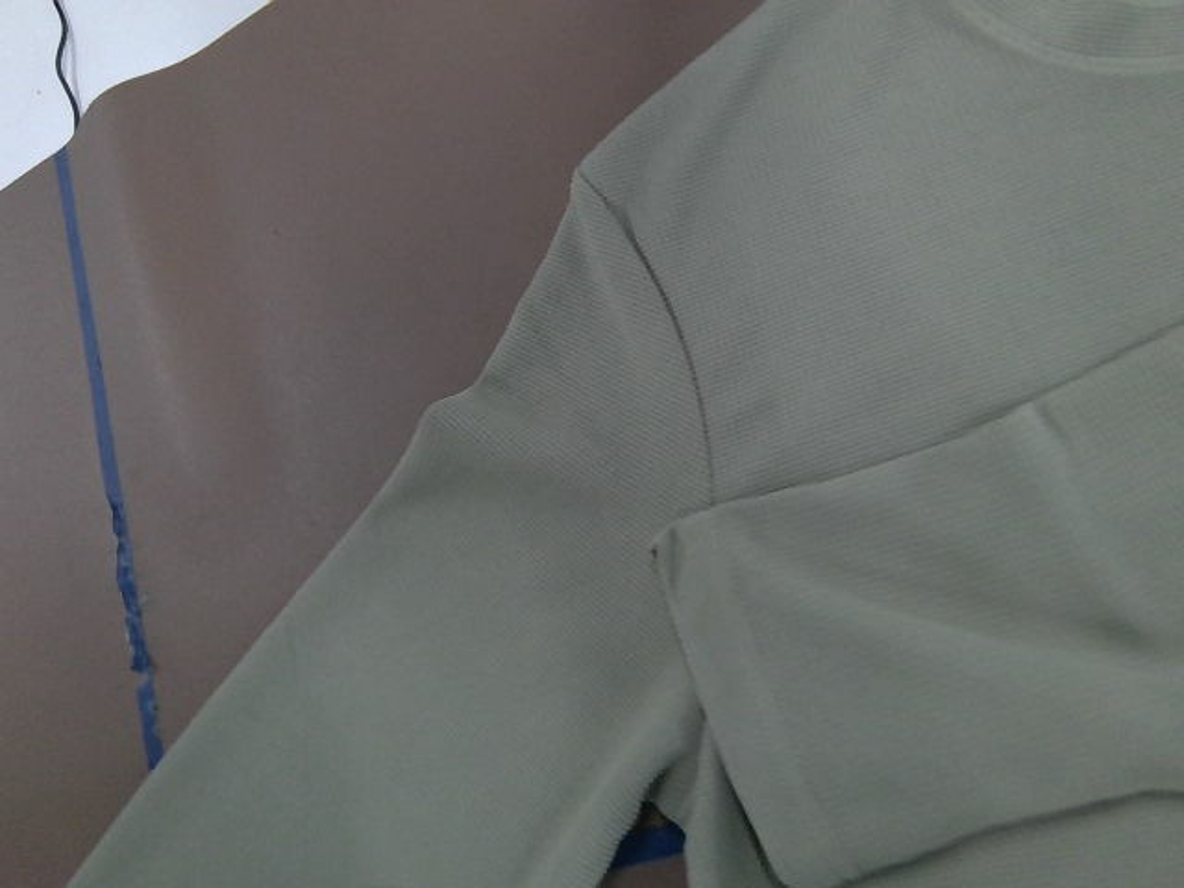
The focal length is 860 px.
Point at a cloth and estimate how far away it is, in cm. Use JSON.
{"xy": [783, 541], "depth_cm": 28.0}
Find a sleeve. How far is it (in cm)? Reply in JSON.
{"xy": [463, 707], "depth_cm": 31.9}
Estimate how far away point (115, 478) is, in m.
0.41
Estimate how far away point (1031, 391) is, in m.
0.26
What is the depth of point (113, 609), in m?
0.40
